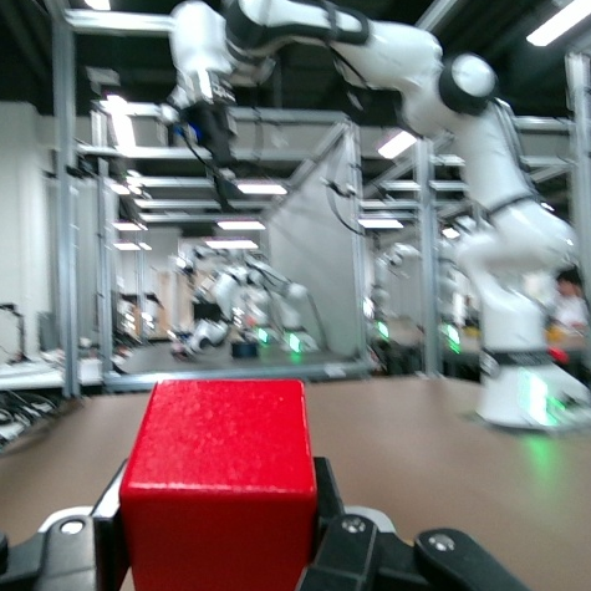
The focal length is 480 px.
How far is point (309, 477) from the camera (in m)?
0.122
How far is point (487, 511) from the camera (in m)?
0.562
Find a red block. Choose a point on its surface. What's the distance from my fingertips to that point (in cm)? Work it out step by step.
Where the fingertips would meet: pixel (225, 482), depth ≈ 16.4 cm
Red block: pixel (219, 493), depth ≈ 11.8 cm
Forward = object depth - fingertip depth = 11.8 - 16.4 = -4.6 cm
Right of the fingertips ≈ 0.2 cm
Down from the fingertips ≈ -1.5 cm
Straight-line distance = sqrt(forward^2 + right^2 + down^2) = sqrt((-4.6)^2 + 0.2^2 + (-1.5)^2) = 4.8 cm
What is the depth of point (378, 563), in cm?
10.7
